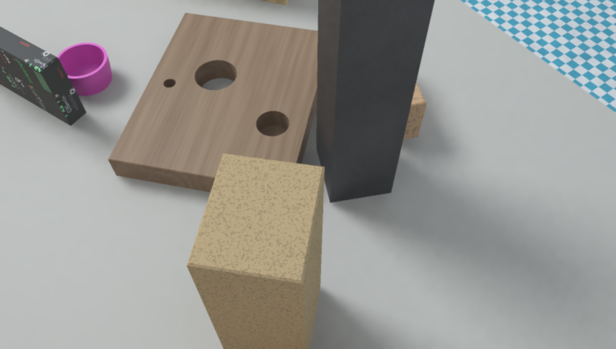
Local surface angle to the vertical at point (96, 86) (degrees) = 8°
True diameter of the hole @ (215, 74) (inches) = 1 inch
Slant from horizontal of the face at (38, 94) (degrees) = 90°
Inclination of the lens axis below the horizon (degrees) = 55°
